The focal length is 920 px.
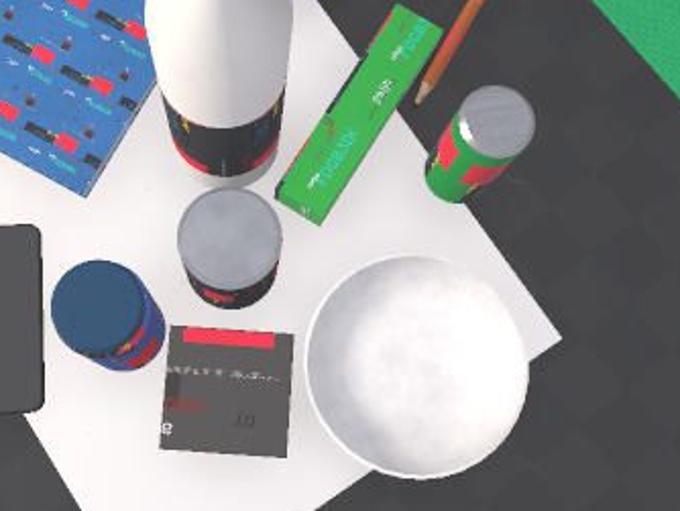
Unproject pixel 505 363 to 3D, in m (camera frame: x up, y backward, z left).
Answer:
(-0.083, -0.723, -0.127)

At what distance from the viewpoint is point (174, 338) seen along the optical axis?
1.710 ft

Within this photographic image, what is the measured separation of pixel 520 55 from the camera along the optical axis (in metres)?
0.804

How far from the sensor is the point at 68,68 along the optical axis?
2.436 ft

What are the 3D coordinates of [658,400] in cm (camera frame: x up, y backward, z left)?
(-11.4, -75.7, -25.1)

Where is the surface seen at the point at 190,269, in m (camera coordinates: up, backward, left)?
(-0.010, -0.629, 0.104)

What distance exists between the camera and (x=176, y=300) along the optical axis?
73.1 cm

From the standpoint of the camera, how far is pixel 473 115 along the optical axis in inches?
25.33

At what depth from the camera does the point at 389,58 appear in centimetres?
75.2

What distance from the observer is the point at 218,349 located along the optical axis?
1.715 feet

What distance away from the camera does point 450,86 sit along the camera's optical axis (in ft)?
2.598

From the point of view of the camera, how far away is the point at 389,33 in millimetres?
756
